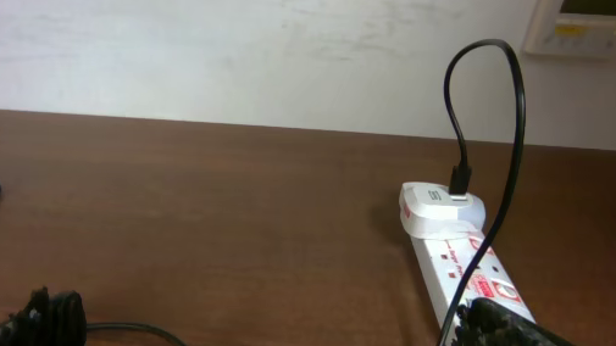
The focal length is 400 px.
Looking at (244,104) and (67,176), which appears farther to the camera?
(244,104)

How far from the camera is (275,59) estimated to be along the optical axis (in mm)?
573

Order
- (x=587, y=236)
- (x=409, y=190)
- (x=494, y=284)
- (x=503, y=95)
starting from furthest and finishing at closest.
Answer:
(x=503, y=95) > (x=587, y=236) > (x=409, y=190) > (x=494, y=284)

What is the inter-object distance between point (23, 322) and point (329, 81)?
551 mm

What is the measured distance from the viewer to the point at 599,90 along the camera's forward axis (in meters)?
0.603

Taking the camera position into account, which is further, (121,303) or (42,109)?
(42,109)

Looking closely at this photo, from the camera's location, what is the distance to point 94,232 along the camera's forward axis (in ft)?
1.209

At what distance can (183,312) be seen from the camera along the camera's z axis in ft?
0.979

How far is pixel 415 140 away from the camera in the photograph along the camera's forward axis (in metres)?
0.624

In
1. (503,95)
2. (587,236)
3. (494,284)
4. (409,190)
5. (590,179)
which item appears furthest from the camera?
(503,95)

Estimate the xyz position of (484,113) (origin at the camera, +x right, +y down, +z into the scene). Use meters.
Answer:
(0.266, -0.090, 0.617)

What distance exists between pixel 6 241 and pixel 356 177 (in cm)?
38.2

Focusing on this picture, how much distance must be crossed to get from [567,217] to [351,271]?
0.280 m

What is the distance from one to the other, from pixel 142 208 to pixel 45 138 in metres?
0.245

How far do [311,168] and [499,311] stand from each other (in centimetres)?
43.4

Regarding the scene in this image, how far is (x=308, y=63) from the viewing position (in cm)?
57.7

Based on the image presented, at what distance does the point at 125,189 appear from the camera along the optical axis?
43.6 cm

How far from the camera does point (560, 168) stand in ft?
1.899

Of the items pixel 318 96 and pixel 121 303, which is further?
pixel 318 96

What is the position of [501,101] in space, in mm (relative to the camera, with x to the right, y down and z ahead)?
(287, -106, 608)

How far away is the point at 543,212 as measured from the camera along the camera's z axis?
18.54 inches

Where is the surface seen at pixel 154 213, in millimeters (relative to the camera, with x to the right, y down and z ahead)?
(-161, 43, 403)

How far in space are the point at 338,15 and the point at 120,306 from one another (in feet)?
1.463
